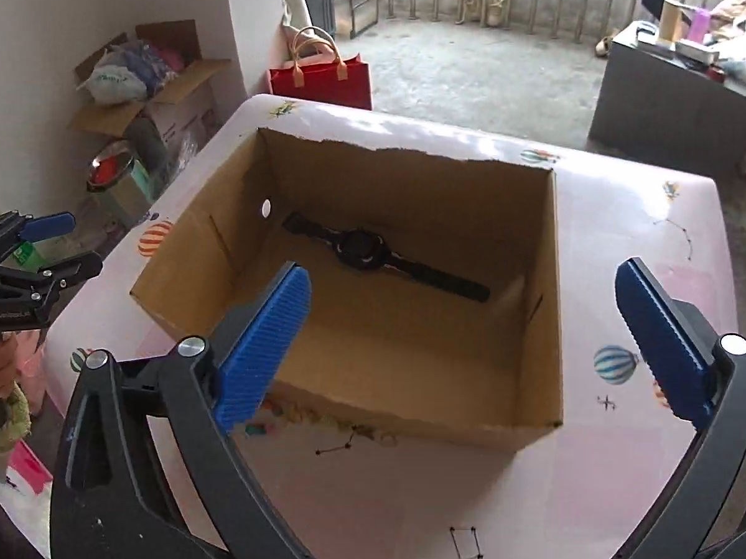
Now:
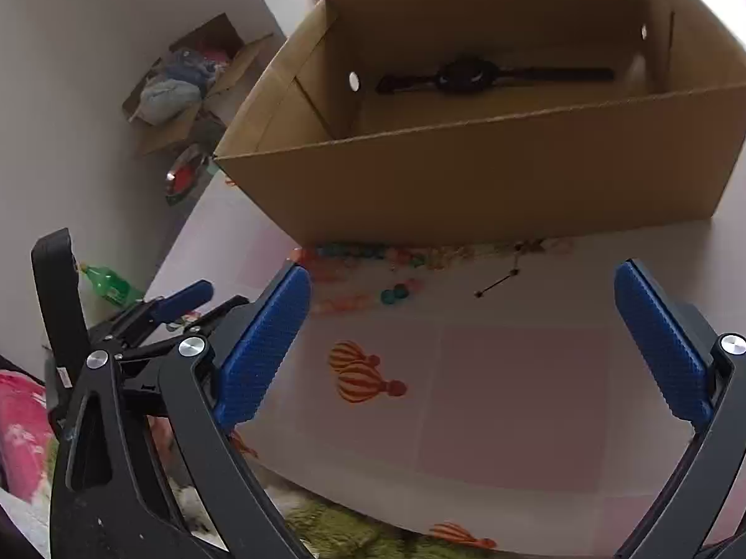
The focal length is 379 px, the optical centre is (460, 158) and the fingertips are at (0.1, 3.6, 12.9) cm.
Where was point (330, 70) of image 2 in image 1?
[244, 202]
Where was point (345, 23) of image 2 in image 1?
[270, 160]
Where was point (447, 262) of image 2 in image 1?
[299, 419]
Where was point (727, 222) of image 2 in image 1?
[527, 461]
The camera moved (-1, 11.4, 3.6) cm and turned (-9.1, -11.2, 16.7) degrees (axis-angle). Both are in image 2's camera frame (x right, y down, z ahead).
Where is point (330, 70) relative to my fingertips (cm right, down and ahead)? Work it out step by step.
Same point in image 1: (244, 202)
Lens distortion: too large to triangulate
Depth ≈ 30.5 cm
Right of the camera ≈ -11.2 cm
Down from the camera ≈ -7.5 cm
From the fingertips = (right, down, depth) - fingertips = (-11.2, -7.5, 30.5) - (0.1, 3.6, 12.9) = (-11.3, -11.1, 17.6) cm
Between the fingers? no
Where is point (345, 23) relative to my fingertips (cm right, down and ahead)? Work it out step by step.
Same point in image 1: (270, 160)
Lens distortion: too large to triangulate
Depth ≈ 31.8 cm
Right of the camera ≈ -10.4 cm
Down from the camera ≈ -12.2 cm
From the fingertips = (right, down, depth) - fingertips = (-10.4, -12.2, 31.8) - (0.1, 3.6, 12.9) = (-10.5, -15.8, 18.9) cm
Between the fingers? no
